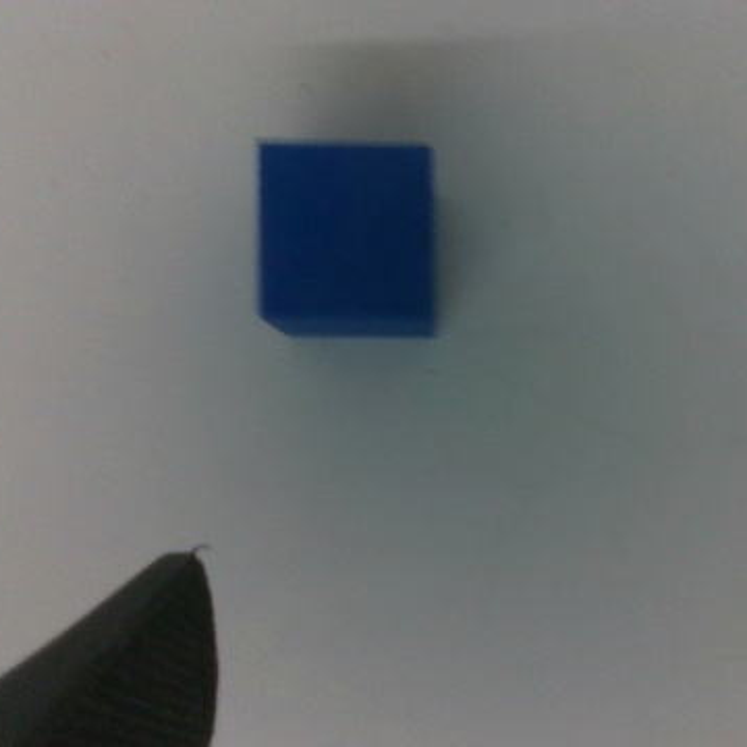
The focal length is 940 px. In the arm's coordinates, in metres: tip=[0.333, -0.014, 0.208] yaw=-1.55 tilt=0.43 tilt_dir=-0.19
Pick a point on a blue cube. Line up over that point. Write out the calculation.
Blue cube: at (347, 237)
Where the gripper would land: (430, 501)
Error right in the picture ≈ -0.022 m
Error up in the picture ≈ 0.078 m
Picture right, in the arm's axes = (cos(yaw), sin(yaw)) = (cos(-1.55), sin(-1.55)) = (0.021, -1.000)
Picture up, in the arm's axes = (-sin(yaw), cos(yaw)) = (1.000, 0.021)
Move = error right × picture right + error up × picture up = -0.022 × (0.021, -1.000) + 0.078 × (1.000, 0.021) = (0.078, 0.024) m
Goal = tip + move = (0.333, -0.014) + (0.078, 0.024) = (0.411, 0.010) m
Distance to move = √(0.078² + 0.024²) = 0.082 m
Lined up already (within 0.02 m)? 0.082 ≥ 0.02, so no
